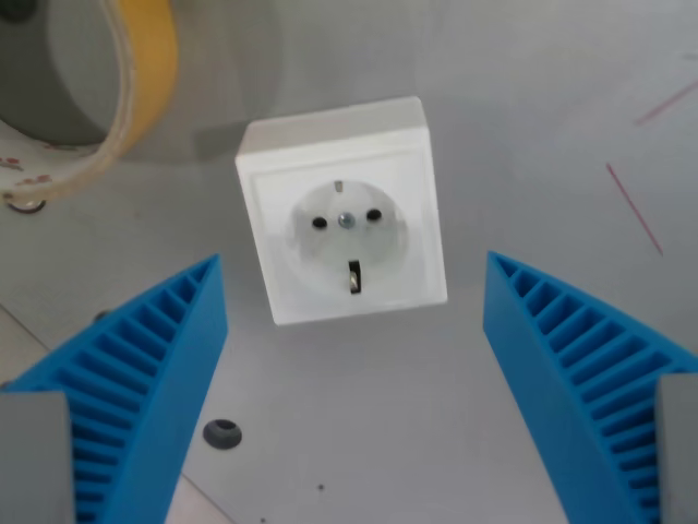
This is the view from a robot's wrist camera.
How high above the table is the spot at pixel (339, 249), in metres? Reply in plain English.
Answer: It's 0.034m up.
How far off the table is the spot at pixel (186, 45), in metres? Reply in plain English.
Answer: It's 0.000m up.
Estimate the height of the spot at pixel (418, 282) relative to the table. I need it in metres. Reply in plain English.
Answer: Its height is 0.049m.
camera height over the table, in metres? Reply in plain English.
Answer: It's 0.246m up.
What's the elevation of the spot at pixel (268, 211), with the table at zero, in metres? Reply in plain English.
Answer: It's 0.048m up.
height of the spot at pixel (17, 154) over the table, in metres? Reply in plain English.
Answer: Its height is 0.019m.
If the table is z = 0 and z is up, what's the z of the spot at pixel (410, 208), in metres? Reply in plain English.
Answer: Its height is 0.048m.
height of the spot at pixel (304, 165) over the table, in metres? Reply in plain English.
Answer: Its height is 0.047m.
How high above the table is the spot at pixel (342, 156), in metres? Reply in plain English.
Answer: It's 0.046m up.
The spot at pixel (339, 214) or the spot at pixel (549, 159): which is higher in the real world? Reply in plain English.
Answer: It's the spot at pixel (339, 214).
